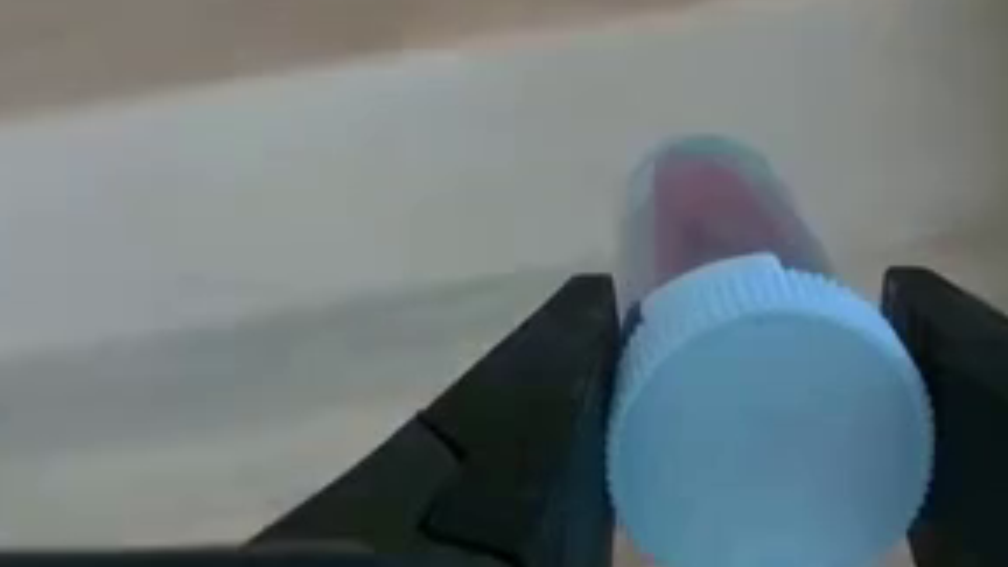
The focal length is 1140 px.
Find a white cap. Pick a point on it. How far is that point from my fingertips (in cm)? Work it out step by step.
Where the fingertips would meet: pixel (742, 330), depth ~ 11.0 cm
White cap: pixel (771, 404), depth ~ 8.6 cm
Forward = object depth - fingertip depth = 8.6 - 11.0 = -2.4 cm
Right of the fingertips ~ 0.0 cm
Down from the fingertips ~ 0.2 cm
Total distance = sqrt(forward**2 + right**2 + down**2) = sqrt((-2.4)**2 + 0.0**2 + 0.2**2) = 2.4 cm
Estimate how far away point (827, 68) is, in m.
0.204
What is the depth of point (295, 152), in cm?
20.4
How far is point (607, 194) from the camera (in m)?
0.207
